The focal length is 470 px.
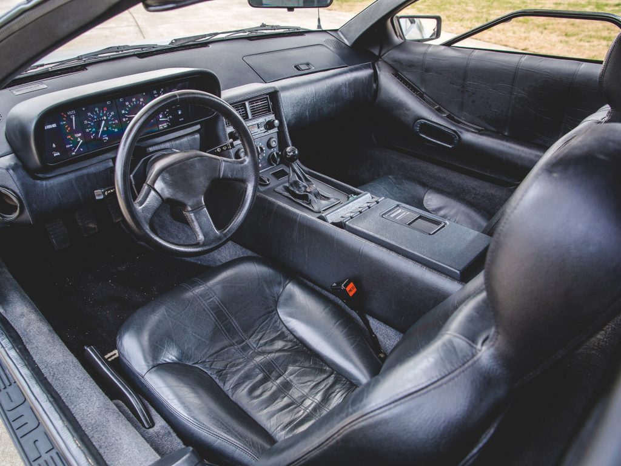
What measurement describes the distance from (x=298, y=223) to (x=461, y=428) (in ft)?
4.01

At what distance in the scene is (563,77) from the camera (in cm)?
217

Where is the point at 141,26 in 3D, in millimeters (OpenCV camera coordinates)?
(-840, -1028, 2314)

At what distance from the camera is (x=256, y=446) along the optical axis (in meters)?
1.15

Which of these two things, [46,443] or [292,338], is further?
[292,338]

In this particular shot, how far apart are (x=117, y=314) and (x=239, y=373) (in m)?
0.97

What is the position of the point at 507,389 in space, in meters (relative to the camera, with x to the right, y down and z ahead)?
(0.27, 0.21, 0.64)

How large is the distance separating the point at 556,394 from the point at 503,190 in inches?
78.1

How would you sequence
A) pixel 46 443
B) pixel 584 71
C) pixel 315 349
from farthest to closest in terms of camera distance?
pixel 584 71, pixel 315 349, pixel 46 443

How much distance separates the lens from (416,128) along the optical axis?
274 centimetres

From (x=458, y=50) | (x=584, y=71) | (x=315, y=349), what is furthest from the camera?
(x=458, y=50)

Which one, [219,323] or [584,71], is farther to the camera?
[584,71]

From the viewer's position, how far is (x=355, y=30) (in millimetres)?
2828

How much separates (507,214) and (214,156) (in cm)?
114

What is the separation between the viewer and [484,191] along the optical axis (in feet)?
8.35

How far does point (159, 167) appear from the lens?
4.77 ft

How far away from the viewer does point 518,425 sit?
687 millimetres

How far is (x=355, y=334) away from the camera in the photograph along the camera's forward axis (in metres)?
1.49

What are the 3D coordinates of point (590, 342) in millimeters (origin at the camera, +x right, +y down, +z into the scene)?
(434, 170, 721)

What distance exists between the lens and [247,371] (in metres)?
1.43

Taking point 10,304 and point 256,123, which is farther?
point 256,123

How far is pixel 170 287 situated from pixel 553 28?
2.54 meters

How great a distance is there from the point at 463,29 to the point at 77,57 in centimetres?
205
